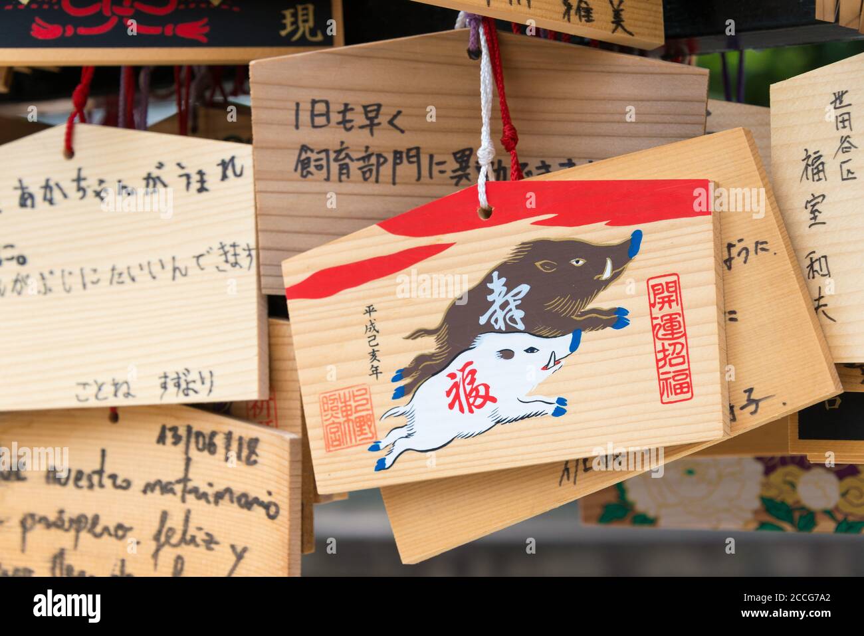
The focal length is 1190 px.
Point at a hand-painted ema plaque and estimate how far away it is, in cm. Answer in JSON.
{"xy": [510, 331], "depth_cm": 39.1}
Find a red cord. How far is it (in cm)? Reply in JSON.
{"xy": [502, 100], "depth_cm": 40.4}
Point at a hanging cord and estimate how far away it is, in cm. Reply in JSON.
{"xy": [486, 126], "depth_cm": 40.1}
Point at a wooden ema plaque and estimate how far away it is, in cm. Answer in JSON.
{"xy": [745, 350], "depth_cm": 37.7}
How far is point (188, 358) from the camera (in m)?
0.438
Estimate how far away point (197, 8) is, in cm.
43.3
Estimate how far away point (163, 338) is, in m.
0.442
